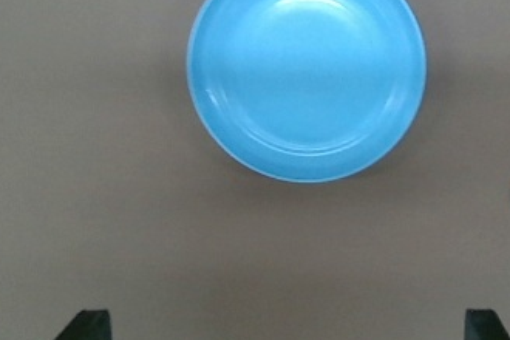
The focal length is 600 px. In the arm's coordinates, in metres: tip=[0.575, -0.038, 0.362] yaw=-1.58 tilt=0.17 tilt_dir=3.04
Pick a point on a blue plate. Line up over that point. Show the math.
Blue plate: at (308, 54)
Where the gripper would land: (321, 63)
Error right in the image ≈ -0.011 m
Error up in the image ≈ 0.008 m
Image right, in the arm's axes = (cos(yaw), sin(yaw)) = (cos(-1.58), sin(-1.58)) = (-0.009, -1.000)
Image up, in the arm's axes = (-sin(yaw), cos(yaw)) = (1.000, -0.009)
Move = error right × image right + error up × image up = -0.011 × (-0.009, -1.000) + 0.008 × (1.000, -0.009) = (0.008, 0.011) m
Goal = tip + move = (0.575, -0.038) + (0.008, 0.011) = (0.583, -0.027) m
Distance to move = √(0.008² + 0.011²) = 0.014 m
Lined up already (within 0.02 m)? 0.014 < 0.02, so yes
